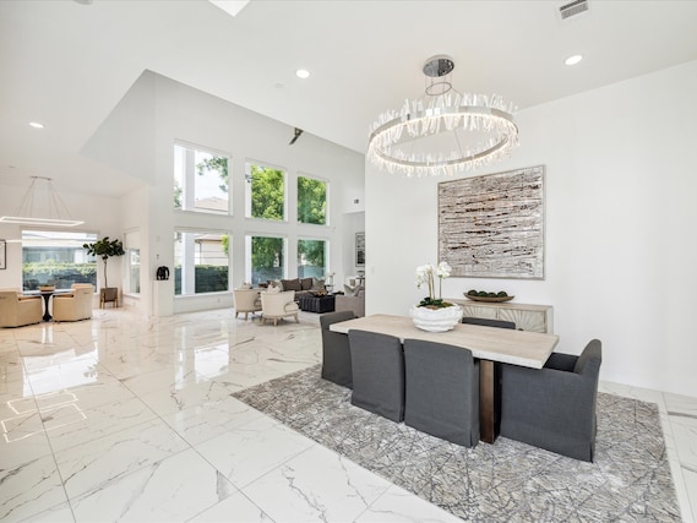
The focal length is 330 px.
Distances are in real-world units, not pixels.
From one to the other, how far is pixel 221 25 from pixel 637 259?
183 inches

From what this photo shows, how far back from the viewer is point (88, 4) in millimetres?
2548

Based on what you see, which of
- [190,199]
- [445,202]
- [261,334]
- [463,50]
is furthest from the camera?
[190,199]

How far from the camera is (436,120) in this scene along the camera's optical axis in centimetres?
258

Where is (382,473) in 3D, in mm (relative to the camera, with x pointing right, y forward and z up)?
(226, 2133, -1389)

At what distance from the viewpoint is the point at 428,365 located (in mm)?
2507

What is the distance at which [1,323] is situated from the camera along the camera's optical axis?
6.85 metres

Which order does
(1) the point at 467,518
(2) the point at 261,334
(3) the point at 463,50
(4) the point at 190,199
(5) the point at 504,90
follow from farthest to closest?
1. (4) the point at 190,199
2. (2) the point at 261,334
3. (5) the point at 504,90
4. (3) the point at 463,50
5. (1) the point at 467,518

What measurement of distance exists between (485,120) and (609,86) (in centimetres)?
217

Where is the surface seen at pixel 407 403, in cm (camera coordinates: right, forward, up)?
(49, 272, -119)

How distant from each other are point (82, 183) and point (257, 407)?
314 inches

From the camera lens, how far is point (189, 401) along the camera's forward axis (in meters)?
3.28

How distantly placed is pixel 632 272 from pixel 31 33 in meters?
6.23

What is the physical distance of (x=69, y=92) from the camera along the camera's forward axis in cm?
385

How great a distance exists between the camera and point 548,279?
13.0ft

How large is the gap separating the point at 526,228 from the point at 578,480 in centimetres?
285

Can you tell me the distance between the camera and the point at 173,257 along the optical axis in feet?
28.3

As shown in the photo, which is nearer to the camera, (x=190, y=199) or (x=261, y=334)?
(x=261, y=334)

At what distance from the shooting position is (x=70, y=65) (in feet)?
11.0

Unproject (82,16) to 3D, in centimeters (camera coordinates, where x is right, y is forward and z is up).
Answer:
(-215, 269, 199)

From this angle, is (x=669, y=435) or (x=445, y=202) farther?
(x=445, y=202)

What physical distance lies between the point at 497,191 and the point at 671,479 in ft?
10.6

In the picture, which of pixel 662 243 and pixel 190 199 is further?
pixel 190 199
